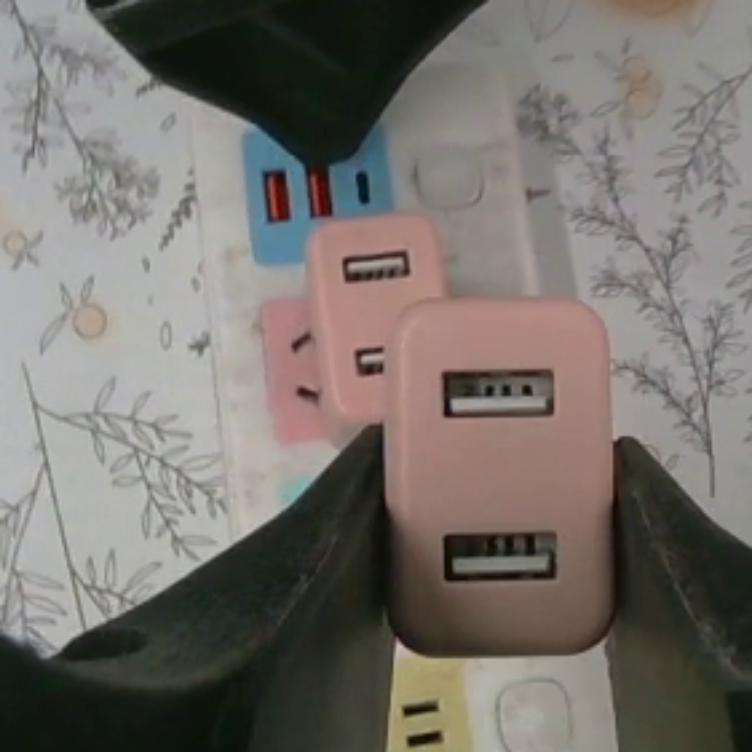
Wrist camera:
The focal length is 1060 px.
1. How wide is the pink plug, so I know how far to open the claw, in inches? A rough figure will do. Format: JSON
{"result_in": 1}
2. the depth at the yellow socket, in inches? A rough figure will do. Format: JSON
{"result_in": 9}
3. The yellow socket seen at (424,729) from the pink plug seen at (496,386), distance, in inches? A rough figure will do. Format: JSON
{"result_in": 5}
